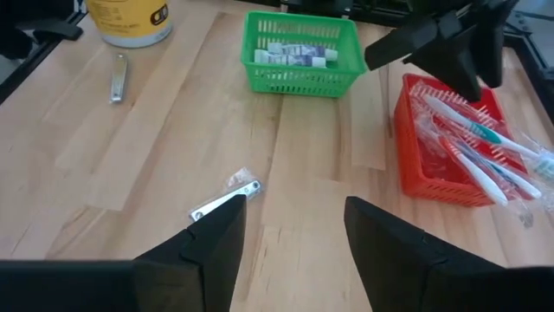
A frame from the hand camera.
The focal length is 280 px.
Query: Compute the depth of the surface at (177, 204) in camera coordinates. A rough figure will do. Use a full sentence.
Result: Looking through the camera, the surface at (177, 204) is about 29 cm away.
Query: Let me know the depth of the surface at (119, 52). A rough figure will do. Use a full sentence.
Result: Along the camera's viewing axis, the surface at (119, 52) is 40 cm out.
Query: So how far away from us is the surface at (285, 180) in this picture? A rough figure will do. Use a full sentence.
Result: The z-distance from the camera to the surface at (285, 180) is 31 cm.
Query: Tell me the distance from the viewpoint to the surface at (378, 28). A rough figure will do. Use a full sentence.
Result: The surface at (378, 28) sits 49 cm from the camera.
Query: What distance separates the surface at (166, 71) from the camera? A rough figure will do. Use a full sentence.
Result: In this image, the depth of the surface at (166, 71) is roughly 39 cm.
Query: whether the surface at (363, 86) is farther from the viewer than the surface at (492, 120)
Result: yes
